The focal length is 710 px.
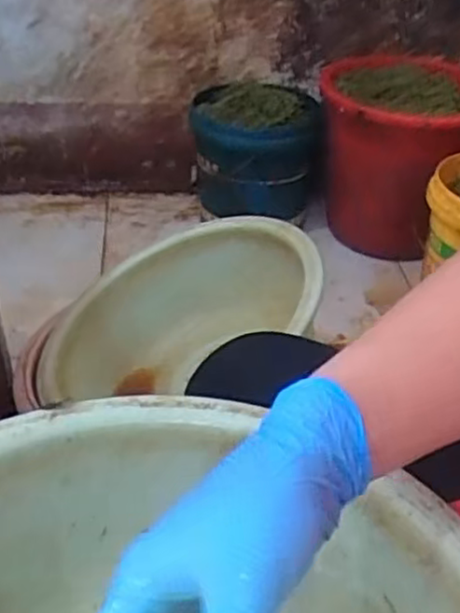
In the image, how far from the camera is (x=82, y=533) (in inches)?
17.77

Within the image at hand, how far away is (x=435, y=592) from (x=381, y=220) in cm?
103.3

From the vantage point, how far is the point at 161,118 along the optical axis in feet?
5.11

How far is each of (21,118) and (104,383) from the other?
0.74m

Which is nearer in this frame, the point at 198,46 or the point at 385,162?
the point at 385,162

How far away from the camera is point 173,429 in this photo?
43.6cm

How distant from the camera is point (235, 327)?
1032 millimetres

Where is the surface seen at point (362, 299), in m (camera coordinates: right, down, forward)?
(0.252, -0.014, 1.326)

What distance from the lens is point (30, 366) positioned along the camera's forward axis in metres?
0.93

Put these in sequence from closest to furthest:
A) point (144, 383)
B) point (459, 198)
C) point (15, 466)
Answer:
point (15, 466) → point (144, 383) → point (459, 198)

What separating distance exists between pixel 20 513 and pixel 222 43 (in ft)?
4.10

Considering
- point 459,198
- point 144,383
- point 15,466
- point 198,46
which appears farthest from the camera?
point 198,46

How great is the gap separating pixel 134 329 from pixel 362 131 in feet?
1.71

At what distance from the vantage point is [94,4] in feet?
4.52

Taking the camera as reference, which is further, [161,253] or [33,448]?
[161,253]

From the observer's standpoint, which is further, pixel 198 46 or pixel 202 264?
pixel 198 46

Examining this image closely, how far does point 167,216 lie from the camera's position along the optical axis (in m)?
1.54

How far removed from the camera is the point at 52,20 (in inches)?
56.48

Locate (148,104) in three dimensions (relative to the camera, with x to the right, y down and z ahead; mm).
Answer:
(-171, -430, 1532)

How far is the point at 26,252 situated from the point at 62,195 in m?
0.19

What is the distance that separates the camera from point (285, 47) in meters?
1.50

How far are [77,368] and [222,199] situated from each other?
515mm

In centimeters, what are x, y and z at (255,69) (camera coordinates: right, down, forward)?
(5.5, -49.9, 150.4)
